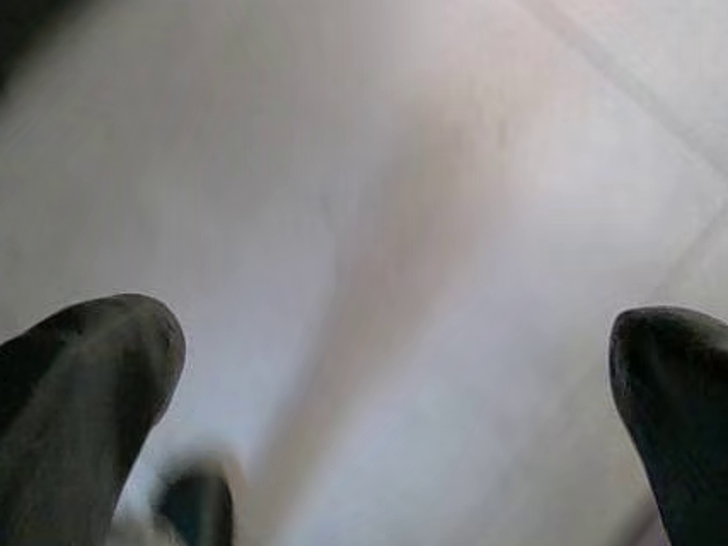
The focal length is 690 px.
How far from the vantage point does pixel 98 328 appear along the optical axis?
0.080m

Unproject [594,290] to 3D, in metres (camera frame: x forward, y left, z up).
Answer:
(0.668, -0.218, -0.017)

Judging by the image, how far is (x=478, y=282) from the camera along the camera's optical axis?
2.152 ft

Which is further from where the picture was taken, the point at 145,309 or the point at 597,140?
the point at 597,140

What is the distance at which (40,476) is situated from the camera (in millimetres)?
64

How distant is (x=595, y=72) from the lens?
26.77 inches

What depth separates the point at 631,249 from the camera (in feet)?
2.214

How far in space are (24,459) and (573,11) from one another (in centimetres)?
71.8

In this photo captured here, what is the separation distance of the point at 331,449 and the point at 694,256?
39.5 cm

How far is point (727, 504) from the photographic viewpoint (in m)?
0.078

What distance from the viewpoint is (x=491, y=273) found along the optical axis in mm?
658

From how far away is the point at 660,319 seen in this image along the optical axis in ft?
0.308

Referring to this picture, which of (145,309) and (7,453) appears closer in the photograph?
(7,453)

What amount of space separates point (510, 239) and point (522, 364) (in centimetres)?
11.7

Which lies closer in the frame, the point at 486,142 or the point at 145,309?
the point at 145,309

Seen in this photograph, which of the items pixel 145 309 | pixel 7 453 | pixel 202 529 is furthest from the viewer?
pixel 202 529

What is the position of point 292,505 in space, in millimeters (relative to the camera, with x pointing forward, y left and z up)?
(631, 66, -212)

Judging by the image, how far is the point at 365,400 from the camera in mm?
640

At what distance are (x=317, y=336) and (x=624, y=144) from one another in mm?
352

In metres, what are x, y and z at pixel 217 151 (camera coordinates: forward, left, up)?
(0.636, 0.138, 0.114)

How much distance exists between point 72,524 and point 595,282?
25.49 inches

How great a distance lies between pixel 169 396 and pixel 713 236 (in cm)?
68.8

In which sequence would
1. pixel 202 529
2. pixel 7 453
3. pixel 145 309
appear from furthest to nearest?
pixel 202 529 → pixel 145 309 → pixel 7 453
